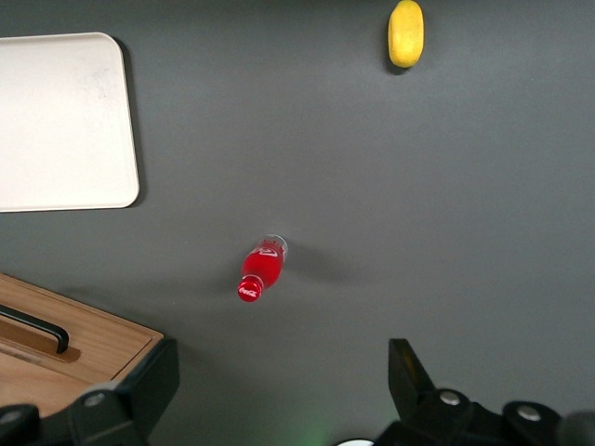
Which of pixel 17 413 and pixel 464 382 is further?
pixel 464 382

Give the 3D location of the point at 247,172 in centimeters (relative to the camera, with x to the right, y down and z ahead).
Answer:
(-8.8, -8.4, 58.6)

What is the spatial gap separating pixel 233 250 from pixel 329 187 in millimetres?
194

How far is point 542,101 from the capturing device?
0.547 metres

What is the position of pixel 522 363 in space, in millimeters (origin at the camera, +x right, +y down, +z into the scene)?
(390, 248, 627)

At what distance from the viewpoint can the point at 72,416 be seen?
9.0 centimetres

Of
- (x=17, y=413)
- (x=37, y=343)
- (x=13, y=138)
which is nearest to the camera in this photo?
(x=17, y=413)

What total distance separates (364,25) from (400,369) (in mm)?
547

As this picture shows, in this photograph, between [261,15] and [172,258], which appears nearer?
[261,15]

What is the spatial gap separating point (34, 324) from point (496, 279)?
72.7 centimetres

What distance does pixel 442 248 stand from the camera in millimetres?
596

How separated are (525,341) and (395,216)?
0.323 m

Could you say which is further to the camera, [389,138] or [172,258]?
[172,258]

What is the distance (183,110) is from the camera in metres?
0.572

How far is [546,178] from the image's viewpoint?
56.9 cm

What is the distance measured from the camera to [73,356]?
1.715ft

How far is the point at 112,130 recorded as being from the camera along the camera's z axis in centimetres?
58.2

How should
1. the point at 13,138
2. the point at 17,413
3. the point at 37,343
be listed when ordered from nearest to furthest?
the point at 17,413 → the point at 37,343 → the point at 13,138

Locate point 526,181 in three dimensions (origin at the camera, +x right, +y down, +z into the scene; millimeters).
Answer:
(361, -67, 571)

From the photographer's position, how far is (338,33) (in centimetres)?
54.2

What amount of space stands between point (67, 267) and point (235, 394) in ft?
1.249

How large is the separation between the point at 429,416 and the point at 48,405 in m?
0.573

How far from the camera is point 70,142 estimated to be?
58.9cm
